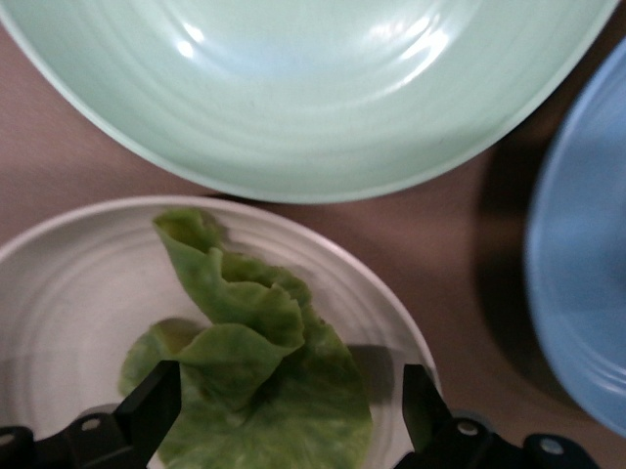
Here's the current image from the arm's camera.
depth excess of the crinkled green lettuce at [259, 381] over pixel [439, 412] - 3.1 centimetres
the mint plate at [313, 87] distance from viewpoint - 13.5 centimetres
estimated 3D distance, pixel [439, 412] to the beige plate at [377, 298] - 4.2 centimetres
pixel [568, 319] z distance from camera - 15.5 centimetres
